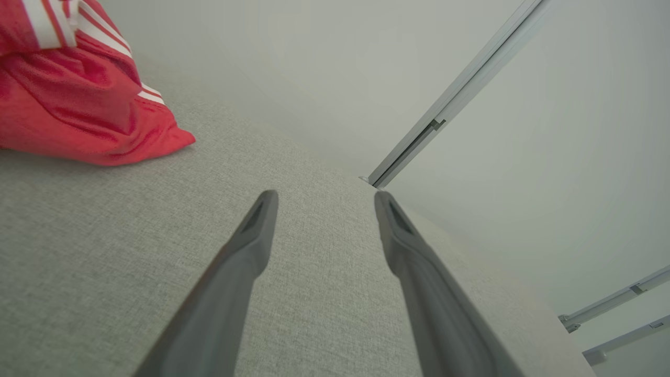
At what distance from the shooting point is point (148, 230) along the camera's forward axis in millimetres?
181

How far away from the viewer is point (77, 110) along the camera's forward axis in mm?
159

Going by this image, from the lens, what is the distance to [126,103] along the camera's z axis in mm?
184

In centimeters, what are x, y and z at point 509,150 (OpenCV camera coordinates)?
(48.6, -8.8, 69.8)

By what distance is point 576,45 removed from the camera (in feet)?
1.821

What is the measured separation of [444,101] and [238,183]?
578 millimetres

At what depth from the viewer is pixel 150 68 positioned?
34.3 centimetres

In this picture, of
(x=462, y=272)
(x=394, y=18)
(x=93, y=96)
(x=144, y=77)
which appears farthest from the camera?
(x=394, y=18)

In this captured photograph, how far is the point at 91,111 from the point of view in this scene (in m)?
0.164

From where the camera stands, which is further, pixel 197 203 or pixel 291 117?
pixel 291 117

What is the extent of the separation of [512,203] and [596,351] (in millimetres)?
1057

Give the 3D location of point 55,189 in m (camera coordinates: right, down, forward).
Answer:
(-0.188, 0.005, 0.164)

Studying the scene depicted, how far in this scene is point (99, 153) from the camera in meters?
0.175

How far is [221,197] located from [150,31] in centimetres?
64.2

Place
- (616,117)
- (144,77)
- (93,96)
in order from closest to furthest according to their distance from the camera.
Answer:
(93,96), (144,77), (616,117)

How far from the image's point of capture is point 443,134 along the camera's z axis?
2.273ft

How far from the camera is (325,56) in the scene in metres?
0.614

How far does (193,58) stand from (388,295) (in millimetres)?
704

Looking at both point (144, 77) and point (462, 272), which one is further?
point (462, 272)

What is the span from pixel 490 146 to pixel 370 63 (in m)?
0.398

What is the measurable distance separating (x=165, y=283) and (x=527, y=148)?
2.777 ft

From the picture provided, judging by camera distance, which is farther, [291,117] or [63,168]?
[291,117]

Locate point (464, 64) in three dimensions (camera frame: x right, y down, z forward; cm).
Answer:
(30.9, -28.0, 59.8)
